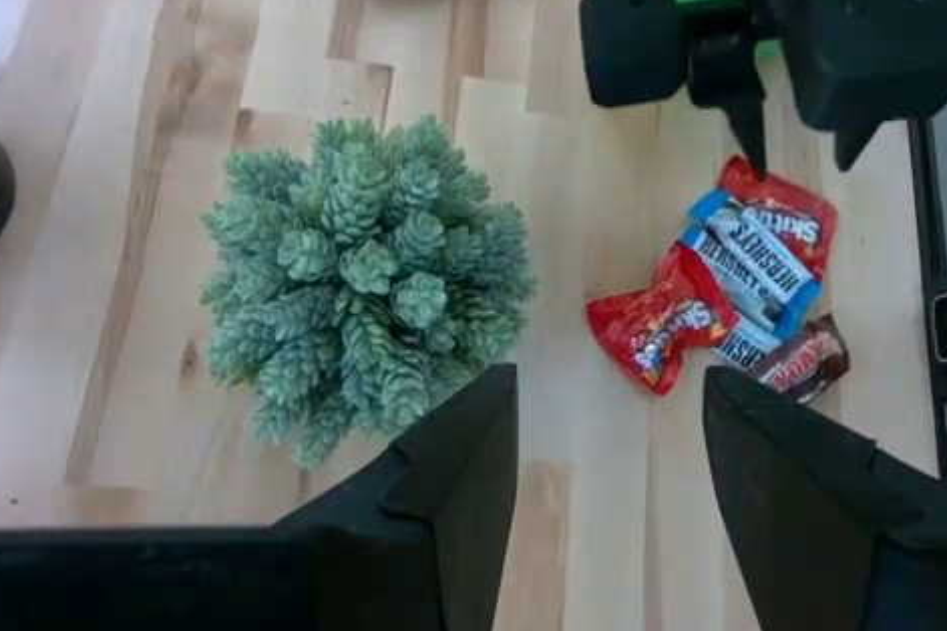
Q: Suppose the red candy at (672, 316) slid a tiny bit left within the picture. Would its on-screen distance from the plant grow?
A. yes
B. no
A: B
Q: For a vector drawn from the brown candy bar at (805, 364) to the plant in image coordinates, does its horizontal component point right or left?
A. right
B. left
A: B
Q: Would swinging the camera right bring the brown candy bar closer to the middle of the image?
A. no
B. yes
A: B
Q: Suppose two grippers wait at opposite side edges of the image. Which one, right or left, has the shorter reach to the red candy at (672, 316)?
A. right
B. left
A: A
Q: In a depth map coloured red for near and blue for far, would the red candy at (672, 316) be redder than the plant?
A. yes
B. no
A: B
